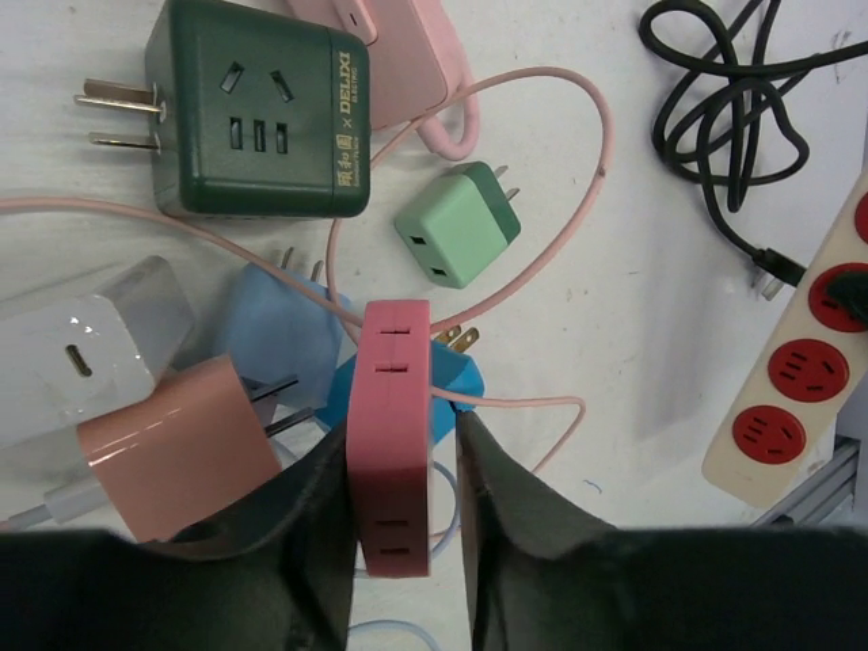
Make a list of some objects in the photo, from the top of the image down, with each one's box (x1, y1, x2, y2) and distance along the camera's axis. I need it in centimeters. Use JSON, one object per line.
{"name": "dark green power adapter", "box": [76, 0, 370, 217], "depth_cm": 14.4}
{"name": "black USB cable", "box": [639, 0, 868, 298], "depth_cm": 37.2}
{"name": "pink power strip", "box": [288, 0, 480, 161], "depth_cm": 18.1}
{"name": "light green charger", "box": [395, 161, 521, 289], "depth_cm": 23.1}
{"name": "beige red power strip", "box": [703, 170, 868, 507], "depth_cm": 28.3}
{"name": "white charger", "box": [0, 256, 194, 448], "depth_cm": 12.0}
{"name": "bright blue charger", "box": [213, 264, 343, 408], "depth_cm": 17.3}
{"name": "pink power strip", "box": [346, 300, 431, 578], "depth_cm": 10.4}
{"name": "bright blue charger", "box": [315, 342, 484, 445], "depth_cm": 19.4}

